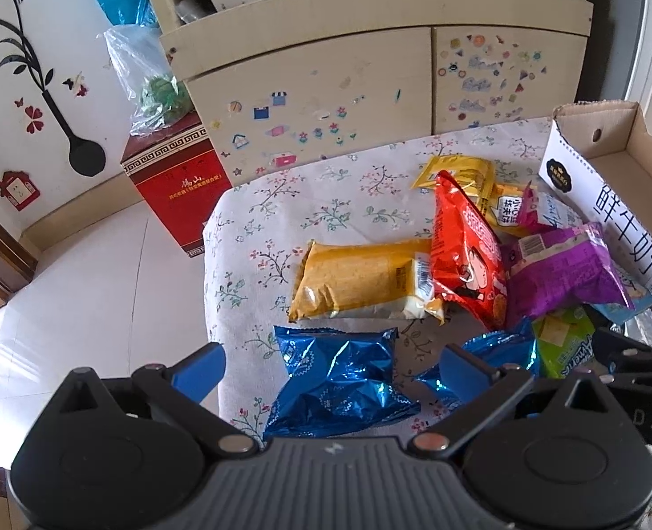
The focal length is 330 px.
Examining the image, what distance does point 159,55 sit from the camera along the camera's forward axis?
44.1 cm

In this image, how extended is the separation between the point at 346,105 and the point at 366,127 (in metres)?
0.04

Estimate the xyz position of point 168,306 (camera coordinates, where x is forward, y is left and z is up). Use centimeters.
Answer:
(65.8, 34.2, -9.0)

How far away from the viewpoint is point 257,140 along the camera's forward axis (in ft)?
1.17

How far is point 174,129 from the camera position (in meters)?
0.50

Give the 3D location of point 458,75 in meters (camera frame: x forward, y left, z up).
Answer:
(0.323, -0.156, 0.226)

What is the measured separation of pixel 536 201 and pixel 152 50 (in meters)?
0.62

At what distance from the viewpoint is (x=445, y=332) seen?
0.23m

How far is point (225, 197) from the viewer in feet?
1.28

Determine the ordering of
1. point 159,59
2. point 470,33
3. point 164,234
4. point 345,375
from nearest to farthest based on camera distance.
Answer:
point 345,375
point 470,33
point 159,59
point 164,234

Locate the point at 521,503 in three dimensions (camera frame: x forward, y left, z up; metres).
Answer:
(0.037, -0.033, -0.040)

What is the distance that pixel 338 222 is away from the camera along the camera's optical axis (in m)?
0.33

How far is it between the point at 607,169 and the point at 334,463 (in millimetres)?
444

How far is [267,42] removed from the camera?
267 mm

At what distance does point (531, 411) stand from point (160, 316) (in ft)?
2.33

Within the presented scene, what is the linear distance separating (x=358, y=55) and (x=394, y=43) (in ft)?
0.14

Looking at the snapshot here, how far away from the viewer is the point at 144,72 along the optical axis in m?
0.45

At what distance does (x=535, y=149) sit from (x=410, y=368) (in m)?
0.33

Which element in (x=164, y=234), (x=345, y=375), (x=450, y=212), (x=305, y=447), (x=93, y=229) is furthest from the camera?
(x=93, y=229)

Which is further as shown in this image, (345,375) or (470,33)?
(470,33)

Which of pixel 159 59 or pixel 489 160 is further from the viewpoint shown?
pixel 159 59

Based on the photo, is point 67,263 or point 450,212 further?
point 67,263

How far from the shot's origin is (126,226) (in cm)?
86.0
